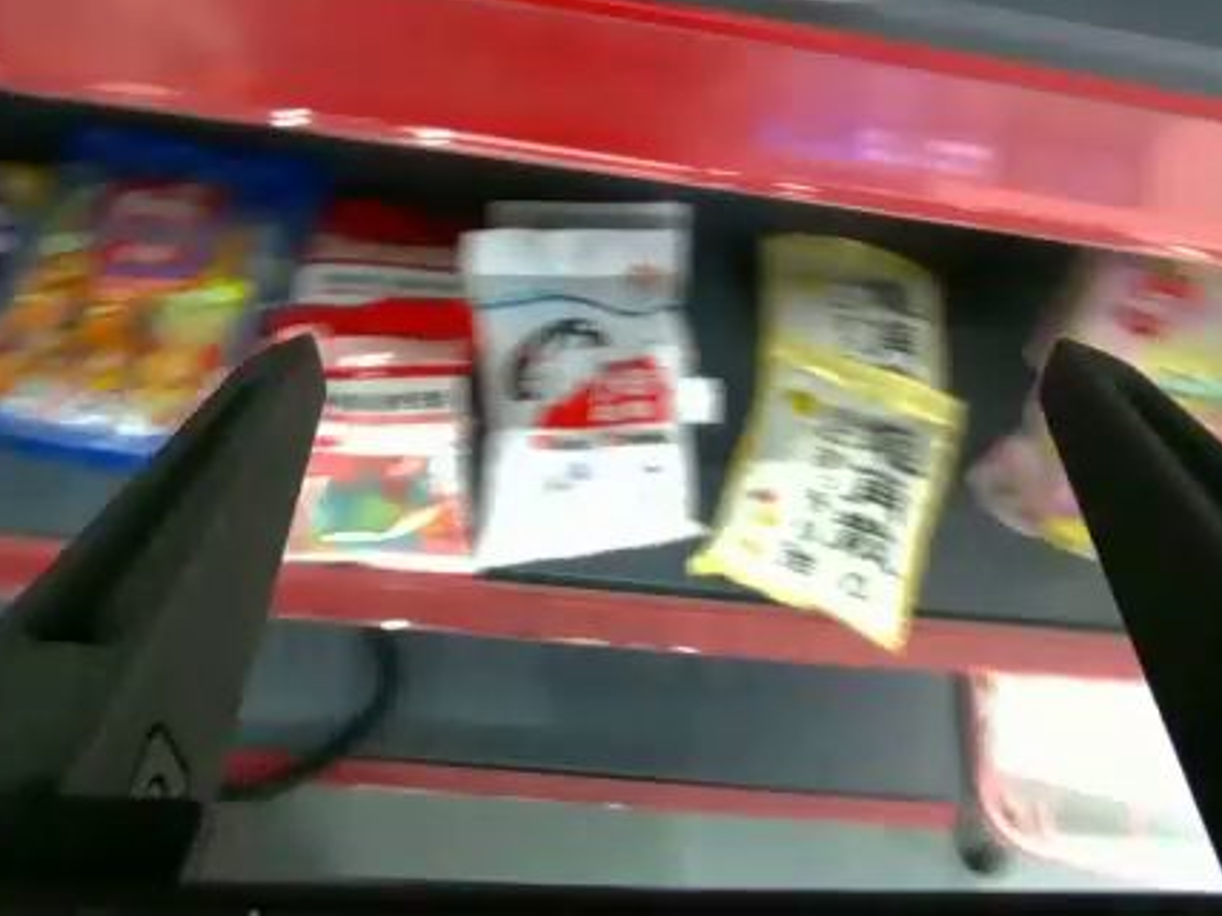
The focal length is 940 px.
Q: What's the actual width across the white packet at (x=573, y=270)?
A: 131 millimetres
